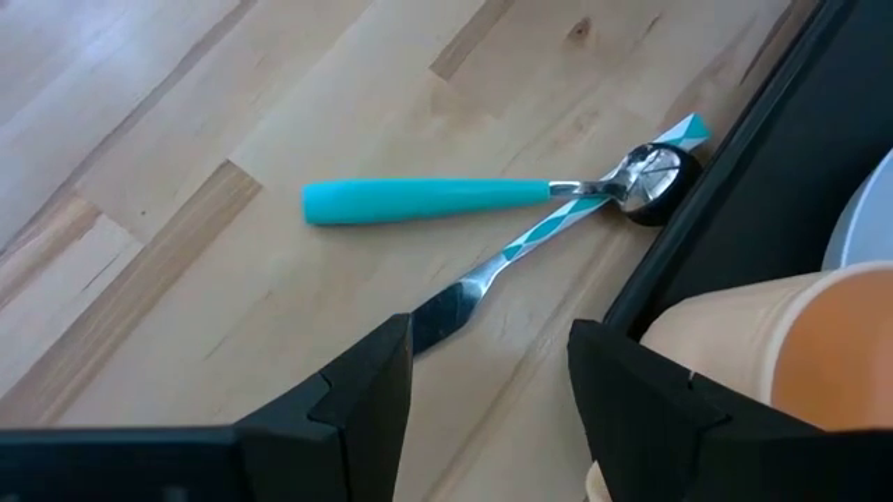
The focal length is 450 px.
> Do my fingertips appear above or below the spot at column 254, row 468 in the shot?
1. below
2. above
2
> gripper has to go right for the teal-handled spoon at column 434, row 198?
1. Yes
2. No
2
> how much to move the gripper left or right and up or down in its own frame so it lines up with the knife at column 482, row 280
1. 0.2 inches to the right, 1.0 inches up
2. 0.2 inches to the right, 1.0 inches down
2
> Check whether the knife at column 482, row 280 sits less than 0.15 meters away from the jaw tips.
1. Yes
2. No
1
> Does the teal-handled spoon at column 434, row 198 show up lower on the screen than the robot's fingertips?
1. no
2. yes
1
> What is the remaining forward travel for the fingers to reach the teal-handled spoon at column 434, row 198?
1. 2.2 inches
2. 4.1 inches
2
